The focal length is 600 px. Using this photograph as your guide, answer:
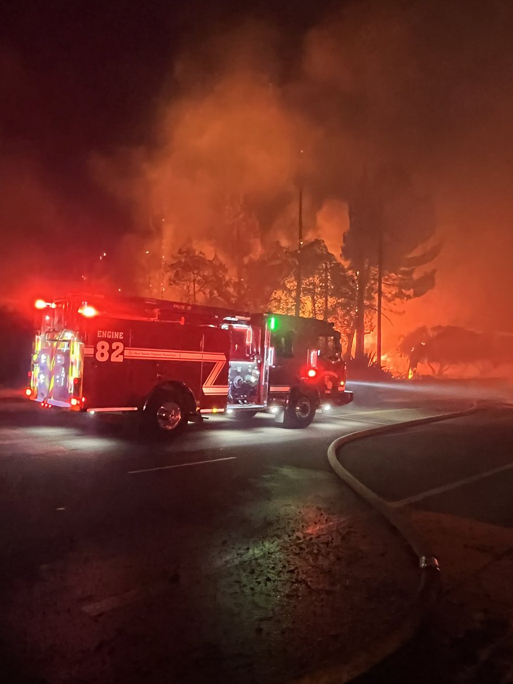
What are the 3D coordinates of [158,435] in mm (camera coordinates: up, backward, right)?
(-1781, -11429, -1874)

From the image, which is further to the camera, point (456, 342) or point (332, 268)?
point (456, 342)

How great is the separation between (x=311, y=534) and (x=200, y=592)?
1.75 m

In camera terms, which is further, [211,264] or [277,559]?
[211,264]

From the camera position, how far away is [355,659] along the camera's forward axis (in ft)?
10.5

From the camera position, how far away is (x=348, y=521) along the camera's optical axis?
6.25 meters

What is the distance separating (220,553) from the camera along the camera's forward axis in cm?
503

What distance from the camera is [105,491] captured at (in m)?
6.96

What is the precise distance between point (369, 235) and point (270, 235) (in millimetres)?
9079

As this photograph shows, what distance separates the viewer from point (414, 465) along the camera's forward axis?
377 inches

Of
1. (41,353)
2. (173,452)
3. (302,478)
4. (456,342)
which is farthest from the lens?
(456,342)

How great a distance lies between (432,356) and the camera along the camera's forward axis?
47062mm

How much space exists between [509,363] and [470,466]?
40354 millimetres

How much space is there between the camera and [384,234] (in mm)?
42003

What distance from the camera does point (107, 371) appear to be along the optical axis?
1077cm

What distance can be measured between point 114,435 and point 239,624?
8.22 meters

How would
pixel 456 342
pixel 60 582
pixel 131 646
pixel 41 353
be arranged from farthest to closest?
pixel 456 342 → pixel 41 353 → pixel 60 582 → pixel 131 646

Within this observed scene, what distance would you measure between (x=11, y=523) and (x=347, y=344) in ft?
124

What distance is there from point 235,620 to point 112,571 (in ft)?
4.02

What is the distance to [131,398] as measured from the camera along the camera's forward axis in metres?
11.1

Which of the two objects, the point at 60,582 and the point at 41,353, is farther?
the point at 41,353

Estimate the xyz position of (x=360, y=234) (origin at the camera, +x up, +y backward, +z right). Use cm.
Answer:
(744, -4141, 722)

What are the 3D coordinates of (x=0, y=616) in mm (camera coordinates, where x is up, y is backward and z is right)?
(-1681, -3663, -1568)
